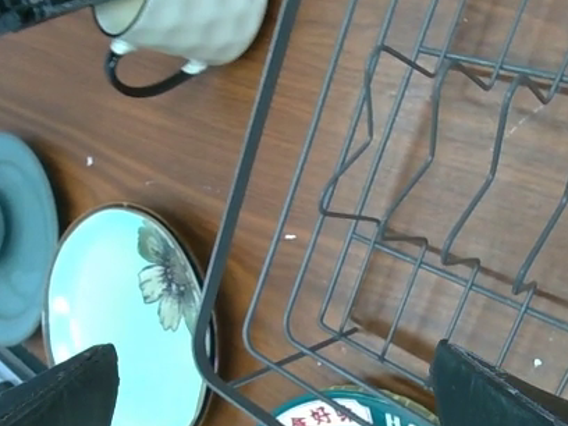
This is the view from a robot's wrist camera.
[request] Which word, right or left, makes 'the cream mug near (198, 9) is not to the ___ of the gripper' false from the camera's view?
[reply] left
[request] If I tell the robot to shift its gripper leftward in the camera frame, will that help it reach the cream mug near (198, 9)?
[reply] yes
